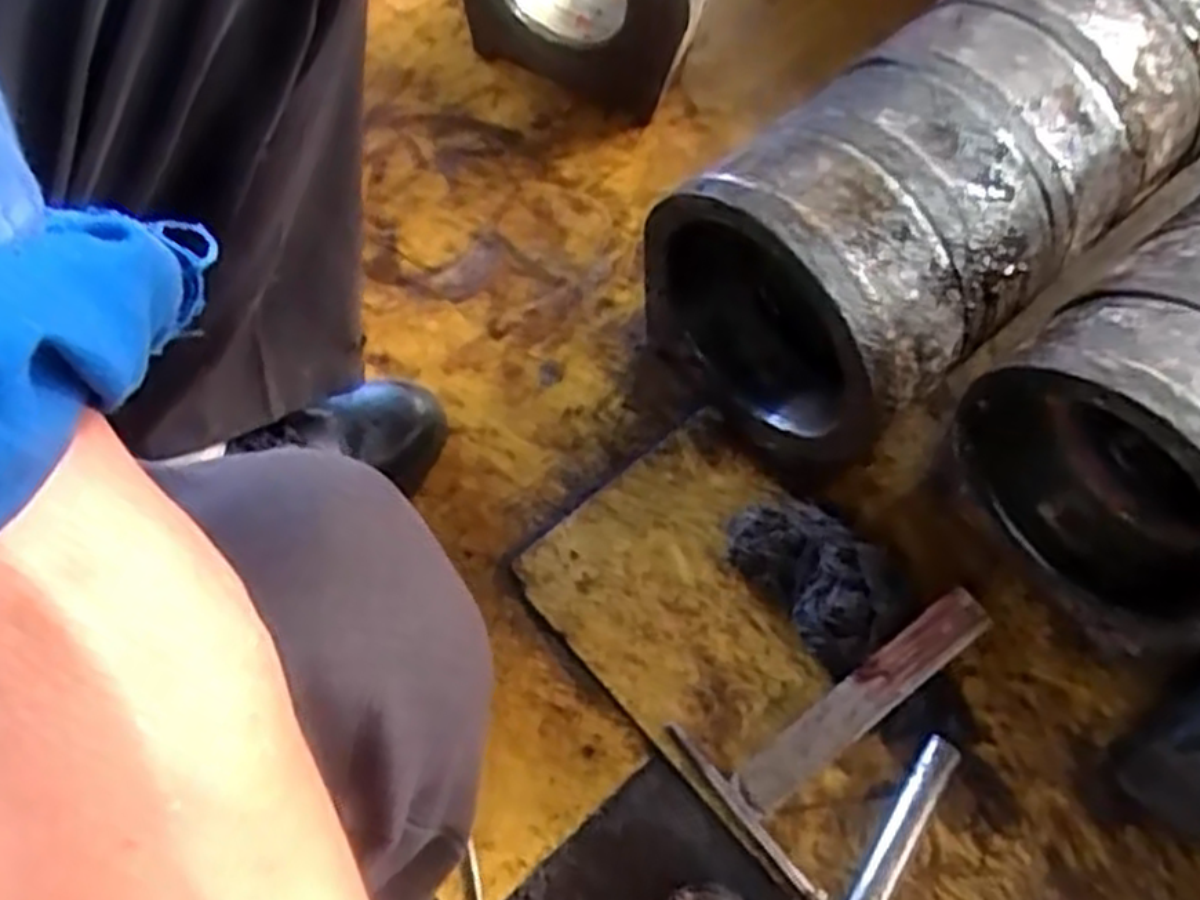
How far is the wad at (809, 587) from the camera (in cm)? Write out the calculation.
Edge pixels: (753, 504), (878, 646)
Actual span ≈ 14.1 cm
Span in pixels = √((878 − 753)² + (646 − 504)²) = 189 px
Focal length ≈ 1030 px
Depth = focal length × actual span ÷ span in pixels = 1030 × 14.1 ÷ 189 = 76.8 cm
